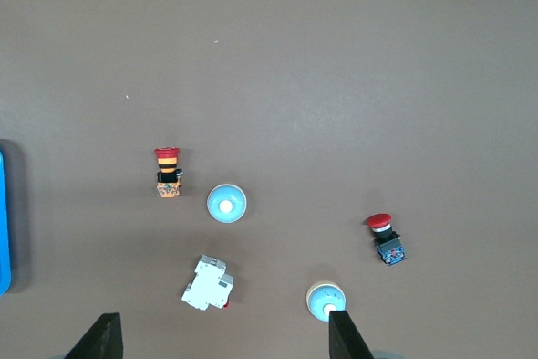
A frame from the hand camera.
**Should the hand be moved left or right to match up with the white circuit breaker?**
left

